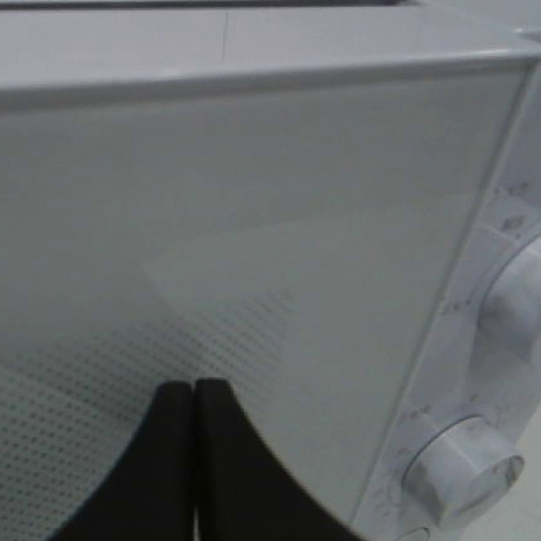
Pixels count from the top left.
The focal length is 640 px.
How wide does the hand have to open to take the round button seen at (471,464)? (in cm) Just the number.
3.4

